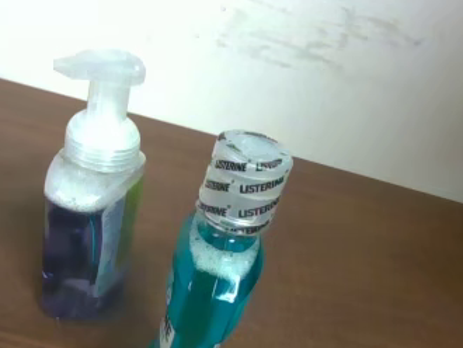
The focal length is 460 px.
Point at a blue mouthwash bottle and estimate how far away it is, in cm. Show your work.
Position in the image: (219, 254)
Opposite edges: (167, 282), (244, 304)
Size in pixels = sqrt((244 - 167)**2 + (304 - 282)**2) = 80 px
Physical size ~ 3.5 cm
Depth = focal length * physical size / size in pixels = 460 * 3.5 / 80 = 20.1 cm
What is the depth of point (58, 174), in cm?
25.8
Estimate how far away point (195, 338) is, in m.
0.20
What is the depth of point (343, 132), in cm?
61.4
